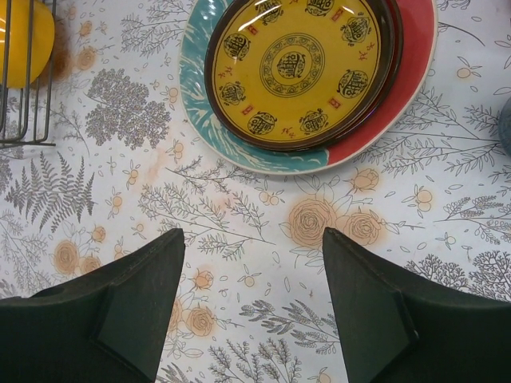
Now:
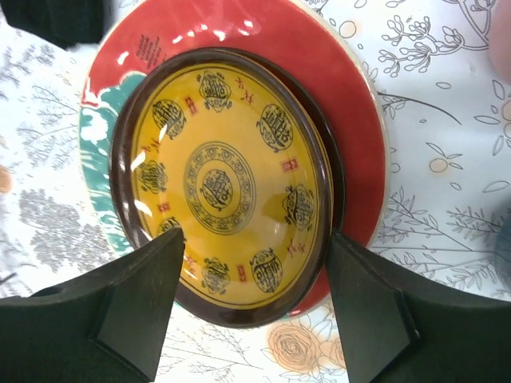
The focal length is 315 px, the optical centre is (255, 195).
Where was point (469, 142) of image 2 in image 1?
[488, 58]
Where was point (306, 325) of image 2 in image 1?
[329, 200]
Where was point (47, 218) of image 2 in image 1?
[115, 94]
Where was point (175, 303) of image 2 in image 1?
[210, 176]
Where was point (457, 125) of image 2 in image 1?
[482, 46]
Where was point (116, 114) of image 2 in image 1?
[226, 5]
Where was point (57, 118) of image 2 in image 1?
[164, 14]
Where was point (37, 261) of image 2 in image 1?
[86, 133]
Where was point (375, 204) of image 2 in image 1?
[418, 74]
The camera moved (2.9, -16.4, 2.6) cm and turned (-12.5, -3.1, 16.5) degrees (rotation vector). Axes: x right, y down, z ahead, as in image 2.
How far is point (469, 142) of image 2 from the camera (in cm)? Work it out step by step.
Same point in image 1: (488, 58)
Lens distortion: small
Without the rotation = (488, 58) rotated by (12.5, 3.1, -16.5) degrees = (486, -123)
Shift in y = -123 - 142 = -265 px
Pixels from centre = -123 - 195 = -318 px
Depth = (focal length × move down - pixels from centre × move ahead) / shift = (315 × (-16.4) - (-318) × 2.6) / (-265) = (-5166 - (-826.8)) / (-265) = -4339.2 / (-265) = 16.4 cm
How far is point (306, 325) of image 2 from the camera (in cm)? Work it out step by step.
Same point in image 1: (329, 200)
Lens distortion: small
Without the rotation = (329, 200) rotated by (12.5, 3.1, -16.5) degrees = (338, 106)
Shift in y = 106 - 325 = -219 px
Pixels from centre = 106 - 195 = -89 px
Depth = (focal length × move down - pixels from centre × move ahead) / shift = (315 × (-16.4) - (-89) × 2.6) / (-219) = (-5166 - (-231.4)) / (-219) = -4934.6 / (-219) = 22.5 cm
